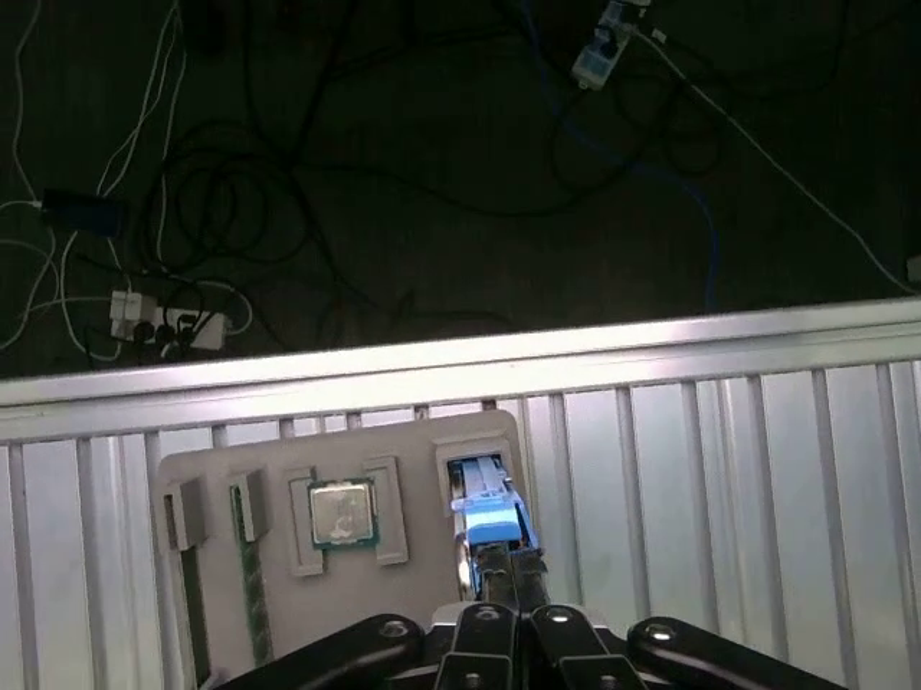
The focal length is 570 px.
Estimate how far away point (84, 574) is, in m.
0.32
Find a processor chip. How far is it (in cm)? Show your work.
Pixel: (343, 518)
Edges: (340, 480), (345, 545)
Span in the image = sqrt((345 - 340)^2 + (545 - 480)^2) = 65 px
Actual span ≈ 3.5 cm
Distance = focal length * actual span / span in the image = 570 * 3.5 / 65 = 30.7 cm
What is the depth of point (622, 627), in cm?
32.8
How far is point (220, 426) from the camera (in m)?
0.33
